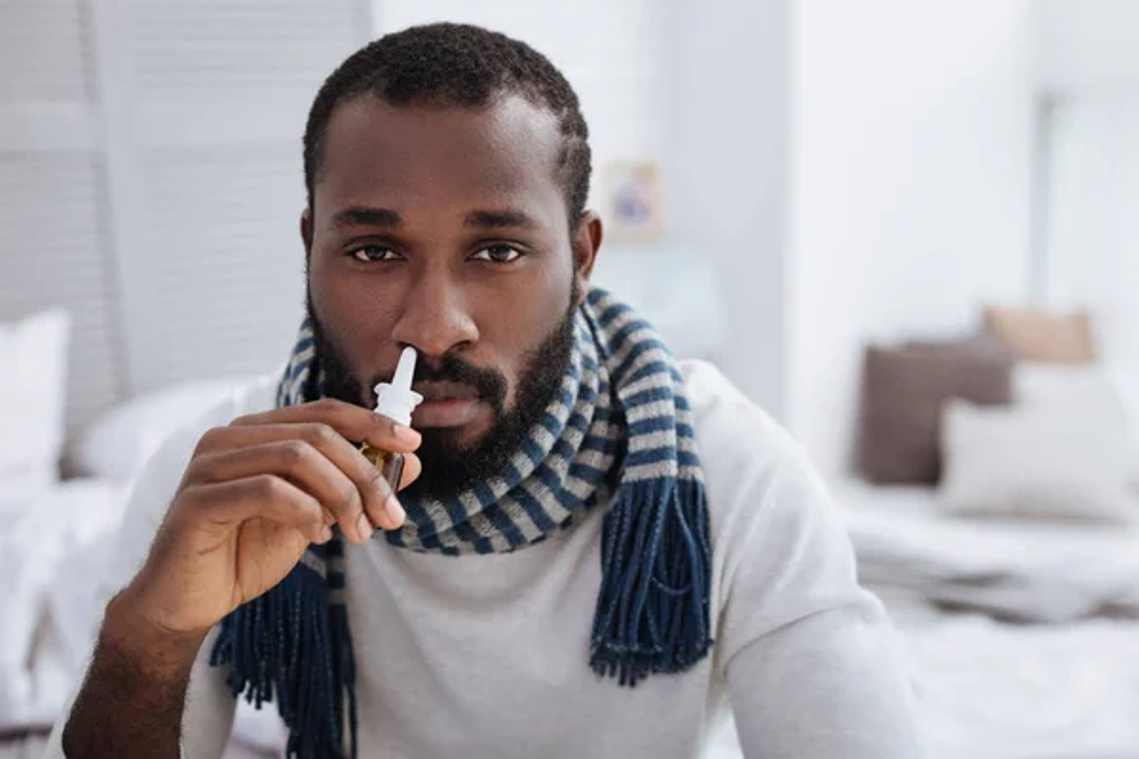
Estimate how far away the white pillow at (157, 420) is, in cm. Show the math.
Opposite edges: (78, 463), (257, 377)
Actual span ≈ 41.8 cm
Span in pixels = √((257 − 78)² + (463 − 377)²) = 199 px
Focal length ≈ 1170 px
Depth = focal length × actual span ÷ span in pixels = 1170 × 41.8 ÷ 199 = 245.8 cm
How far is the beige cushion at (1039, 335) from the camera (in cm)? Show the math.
Opposite edges: (985, 326), (1093, 332)
Actual span ≈ 30.3 cm
Span in pixels = √((1093 − 985)² + (332 − 326)²) = 108 px
Depth = focal length × actual span ÷ span in pixels = 1170 × 30.3 ÷ 108 = 328.2 cm
